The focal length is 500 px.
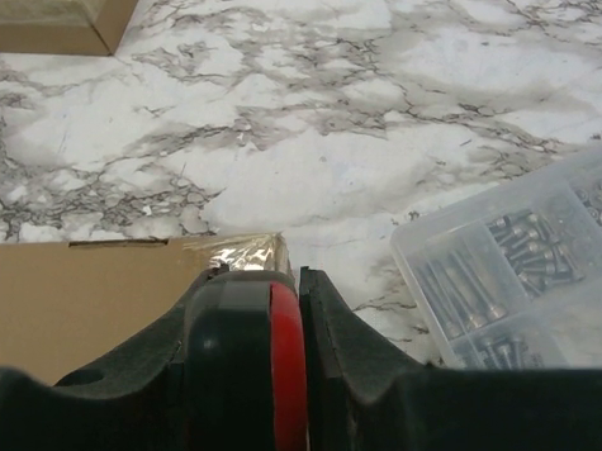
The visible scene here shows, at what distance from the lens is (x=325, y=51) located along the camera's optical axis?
390mm

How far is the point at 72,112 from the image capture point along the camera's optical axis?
15.85 inches

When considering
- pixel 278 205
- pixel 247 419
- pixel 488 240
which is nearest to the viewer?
pixel 247 419

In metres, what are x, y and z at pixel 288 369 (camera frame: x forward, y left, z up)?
(0.084, 0.002, -0.024)

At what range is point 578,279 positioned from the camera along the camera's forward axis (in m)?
0.284

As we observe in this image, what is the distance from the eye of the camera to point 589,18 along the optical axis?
36.7 centimetres

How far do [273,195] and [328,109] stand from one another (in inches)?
3.13

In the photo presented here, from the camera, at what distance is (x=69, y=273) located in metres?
0.271

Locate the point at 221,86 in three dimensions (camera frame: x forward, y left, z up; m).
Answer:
(0.390, 0.063, 0.110)

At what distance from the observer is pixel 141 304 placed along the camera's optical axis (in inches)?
10.10

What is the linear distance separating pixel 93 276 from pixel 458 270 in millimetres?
203

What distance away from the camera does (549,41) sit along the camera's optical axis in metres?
0.364

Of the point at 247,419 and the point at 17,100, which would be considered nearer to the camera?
the point at 247,419

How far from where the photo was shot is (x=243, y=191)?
348mm

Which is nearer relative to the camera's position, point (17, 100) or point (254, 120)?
point (254, 120)

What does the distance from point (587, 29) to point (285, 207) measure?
25.7 cm

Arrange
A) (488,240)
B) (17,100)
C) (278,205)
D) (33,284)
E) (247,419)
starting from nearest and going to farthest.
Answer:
(247,419), (33,284), (488,240), (278,205), (17,100)

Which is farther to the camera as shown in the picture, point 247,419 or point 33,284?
point 33,284

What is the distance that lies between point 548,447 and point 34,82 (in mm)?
484

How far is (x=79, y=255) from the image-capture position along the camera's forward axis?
27.4 centimetres

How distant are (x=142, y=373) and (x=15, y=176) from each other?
373mm

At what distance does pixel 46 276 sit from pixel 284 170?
166 millimetres

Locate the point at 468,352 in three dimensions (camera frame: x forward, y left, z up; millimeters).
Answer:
(271, -91, -69)
